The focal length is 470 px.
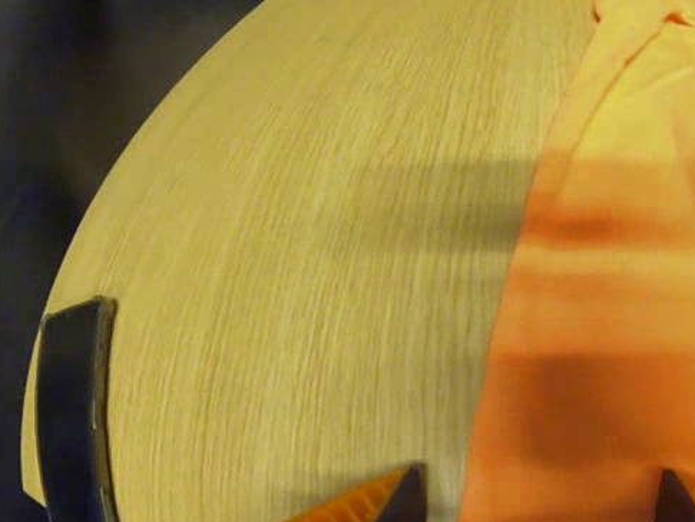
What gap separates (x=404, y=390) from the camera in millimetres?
158

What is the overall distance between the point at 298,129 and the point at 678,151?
0.213 metres

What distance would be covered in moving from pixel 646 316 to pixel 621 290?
15mm

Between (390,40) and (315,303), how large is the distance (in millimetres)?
236

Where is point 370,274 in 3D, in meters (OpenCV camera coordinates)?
(0.009, 0.006, 0.192)

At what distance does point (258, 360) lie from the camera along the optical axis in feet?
0.626

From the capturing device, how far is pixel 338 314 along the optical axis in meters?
0.187

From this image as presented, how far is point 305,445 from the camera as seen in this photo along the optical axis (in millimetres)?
162

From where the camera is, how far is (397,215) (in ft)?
0.671

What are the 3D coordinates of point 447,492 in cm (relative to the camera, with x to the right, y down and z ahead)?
(2.7, 8.6, 13.2)

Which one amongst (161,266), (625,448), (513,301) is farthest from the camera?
(161,266)

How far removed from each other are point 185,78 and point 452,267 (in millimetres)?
382

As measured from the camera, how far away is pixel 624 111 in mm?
192

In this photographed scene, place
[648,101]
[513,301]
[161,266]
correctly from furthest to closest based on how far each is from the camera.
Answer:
[161,266] → [648,101] → [513,301]

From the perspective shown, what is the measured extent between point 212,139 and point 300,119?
72 millimetres

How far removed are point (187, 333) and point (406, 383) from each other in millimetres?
118

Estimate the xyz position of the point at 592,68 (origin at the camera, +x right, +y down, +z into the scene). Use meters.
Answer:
(0.128, -0.133, 0.218)

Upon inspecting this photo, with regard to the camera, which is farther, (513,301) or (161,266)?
(161,266)

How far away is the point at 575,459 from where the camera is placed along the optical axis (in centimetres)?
11.8

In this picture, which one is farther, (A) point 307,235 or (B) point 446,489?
(A) point 307,235

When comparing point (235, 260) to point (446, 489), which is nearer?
point (446, 489)

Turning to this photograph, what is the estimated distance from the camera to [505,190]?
19.0cm

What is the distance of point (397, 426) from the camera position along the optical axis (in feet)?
0.497
